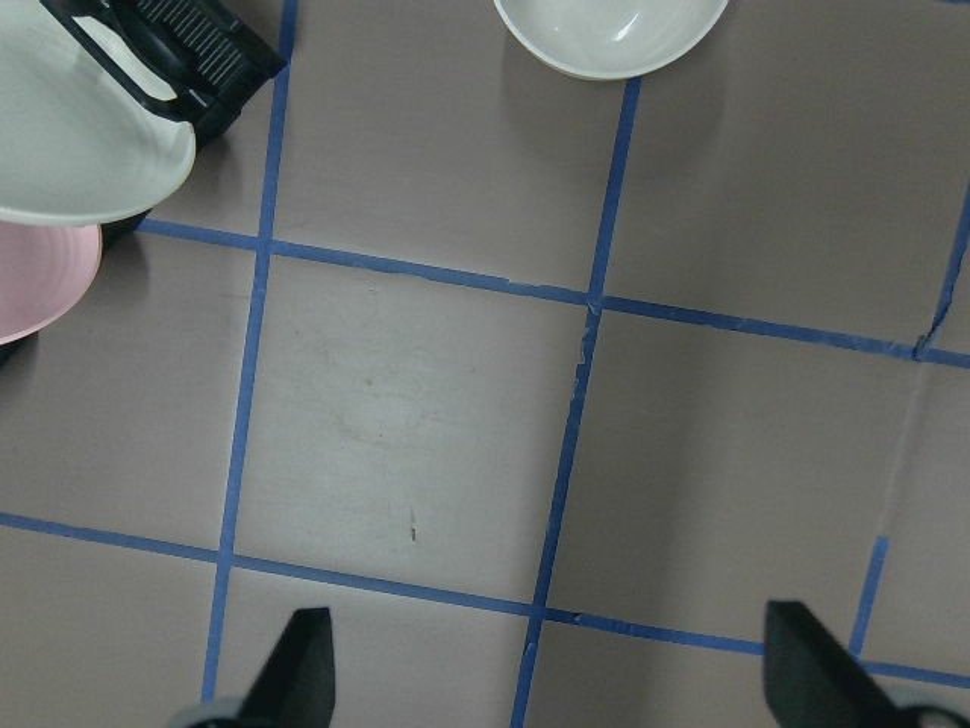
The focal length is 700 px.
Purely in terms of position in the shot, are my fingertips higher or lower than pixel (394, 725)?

The fingertips are higher in the shot.

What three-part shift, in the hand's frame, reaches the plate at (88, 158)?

10.2 inches to the left, 6.0 inches up and 11.3 inches forward in the hand's frame.

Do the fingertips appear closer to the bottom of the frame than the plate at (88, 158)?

Yes.

